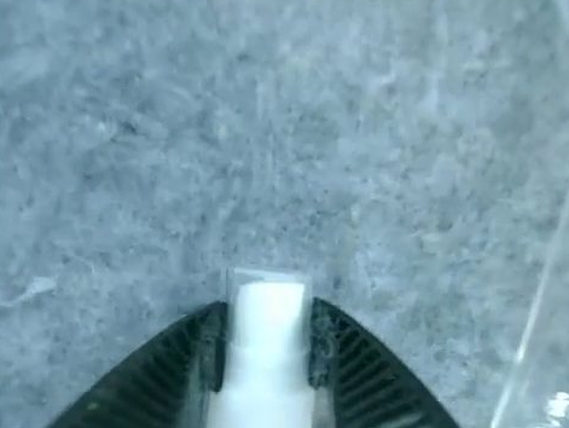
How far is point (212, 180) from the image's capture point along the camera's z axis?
0.406 feet

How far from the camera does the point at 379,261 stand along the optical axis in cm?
12.6

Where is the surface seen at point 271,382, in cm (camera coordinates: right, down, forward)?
(-0.3, 3.5, 11.4)

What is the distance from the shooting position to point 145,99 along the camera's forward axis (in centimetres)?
12.1

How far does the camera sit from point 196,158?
0.123 metres

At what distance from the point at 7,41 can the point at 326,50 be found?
7.0 cm

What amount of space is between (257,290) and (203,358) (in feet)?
0.059

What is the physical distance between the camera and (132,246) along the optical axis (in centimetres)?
12.6

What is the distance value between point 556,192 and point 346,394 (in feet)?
0.224

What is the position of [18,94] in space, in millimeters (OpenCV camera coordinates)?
(-59, -27, 121)

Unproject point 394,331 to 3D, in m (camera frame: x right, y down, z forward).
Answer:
(0.026, 0.028, 0.128)

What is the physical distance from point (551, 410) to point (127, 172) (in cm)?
11.4

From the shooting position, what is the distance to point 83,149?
0.123 meters

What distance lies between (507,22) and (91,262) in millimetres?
107

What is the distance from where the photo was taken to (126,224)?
0.410 feet

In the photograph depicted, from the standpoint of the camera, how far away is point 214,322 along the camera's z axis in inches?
4.53

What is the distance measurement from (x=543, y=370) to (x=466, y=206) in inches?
1.71

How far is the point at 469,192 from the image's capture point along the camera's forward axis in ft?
0.407
